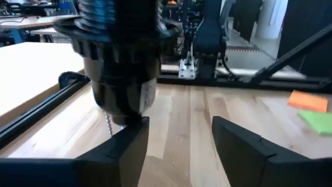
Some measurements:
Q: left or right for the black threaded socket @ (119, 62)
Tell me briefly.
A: With the gripper as reference, the black threaded socket @ (119, 62) sits to the left.
